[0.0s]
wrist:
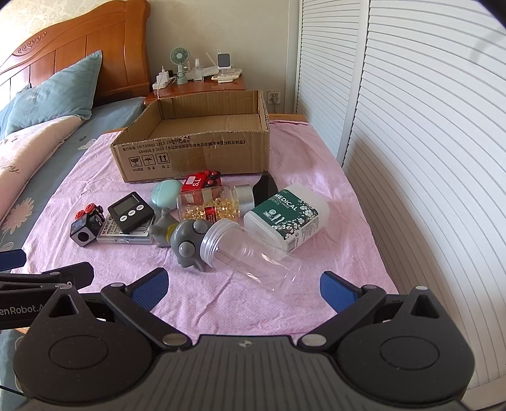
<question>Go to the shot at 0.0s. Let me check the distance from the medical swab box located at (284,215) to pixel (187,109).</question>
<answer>406 mm.</answer>
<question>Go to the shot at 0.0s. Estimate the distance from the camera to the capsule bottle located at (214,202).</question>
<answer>275 mm.</answer>
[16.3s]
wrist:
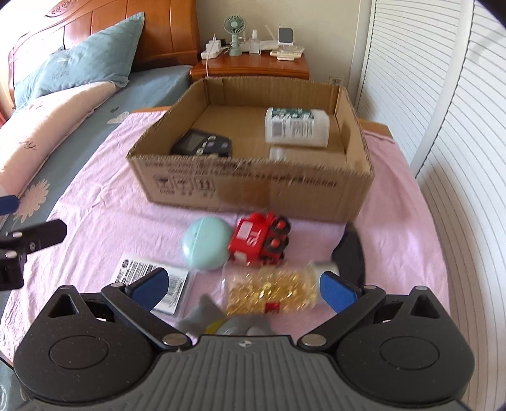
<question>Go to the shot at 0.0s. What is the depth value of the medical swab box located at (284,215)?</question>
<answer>252 mm.</answer>
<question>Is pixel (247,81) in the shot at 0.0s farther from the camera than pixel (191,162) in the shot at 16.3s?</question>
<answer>Yes.</answer>
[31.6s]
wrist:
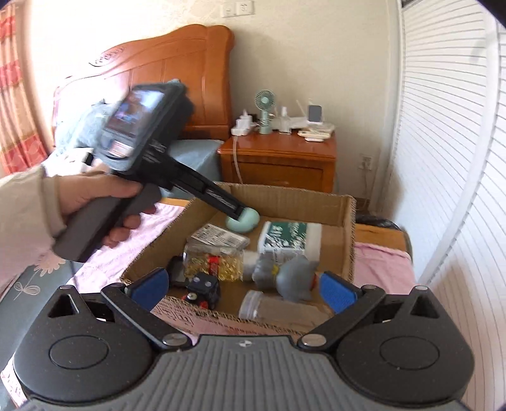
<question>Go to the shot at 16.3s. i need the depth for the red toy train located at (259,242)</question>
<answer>211 mm.</answer>
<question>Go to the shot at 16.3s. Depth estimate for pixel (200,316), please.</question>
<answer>162 mm.</answer>
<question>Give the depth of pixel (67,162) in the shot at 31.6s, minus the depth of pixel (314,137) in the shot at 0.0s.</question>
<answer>356 mm.</answer>
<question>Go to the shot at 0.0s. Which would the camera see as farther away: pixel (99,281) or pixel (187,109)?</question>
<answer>Pixel (187,109).</answer>
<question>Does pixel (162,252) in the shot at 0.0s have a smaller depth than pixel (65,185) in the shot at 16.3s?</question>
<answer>Yes.</answer>
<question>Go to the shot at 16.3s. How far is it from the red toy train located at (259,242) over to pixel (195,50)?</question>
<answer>1056 mm.</answer>
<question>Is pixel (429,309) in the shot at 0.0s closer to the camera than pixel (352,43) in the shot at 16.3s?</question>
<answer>Yes.</answer>
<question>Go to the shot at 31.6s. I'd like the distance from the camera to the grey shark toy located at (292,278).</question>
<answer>255 mm.</answer>
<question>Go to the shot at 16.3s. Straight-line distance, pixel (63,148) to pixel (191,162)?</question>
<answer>641 mm.</answer>
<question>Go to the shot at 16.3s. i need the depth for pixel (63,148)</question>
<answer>549 mm.</answer>
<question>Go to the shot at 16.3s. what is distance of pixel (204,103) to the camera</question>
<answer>393 mm.</answer>
